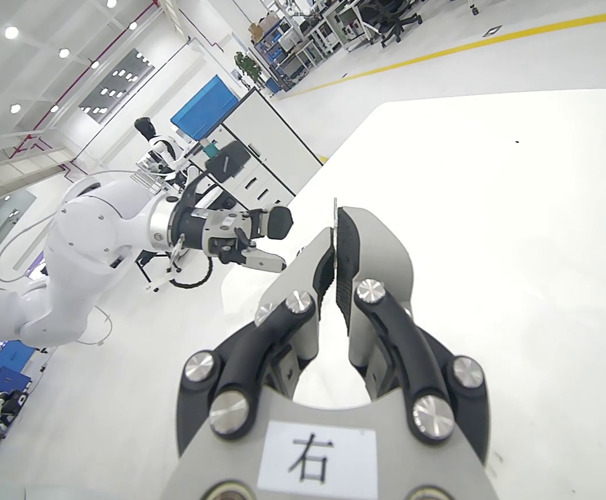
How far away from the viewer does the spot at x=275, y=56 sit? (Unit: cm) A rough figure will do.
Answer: ~531cm.
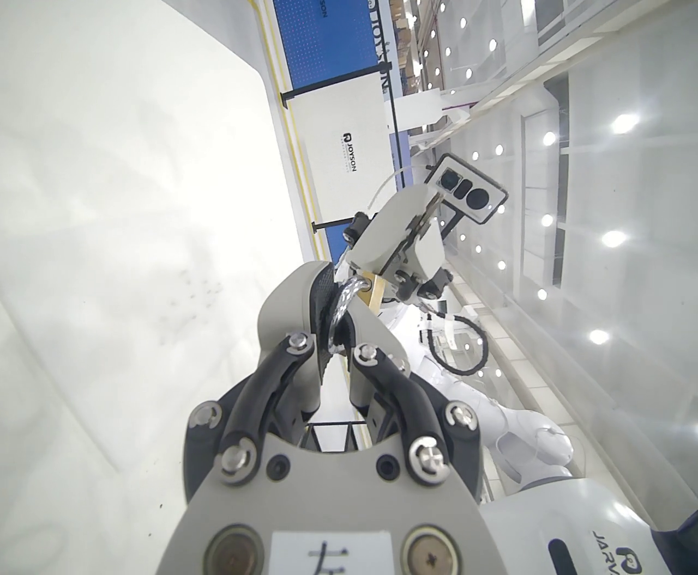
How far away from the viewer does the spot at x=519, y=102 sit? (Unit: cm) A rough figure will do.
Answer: ~713cm.
